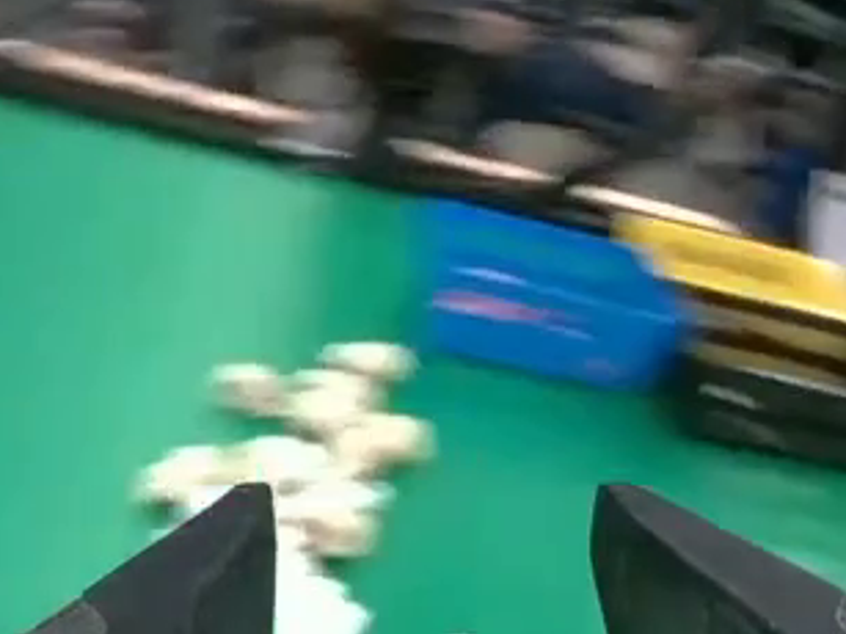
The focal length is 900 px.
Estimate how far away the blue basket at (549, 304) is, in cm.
50.0
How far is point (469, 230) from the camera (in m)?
0.566
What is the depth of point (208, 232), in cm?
59.3
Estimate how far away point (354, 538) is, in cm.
34.3
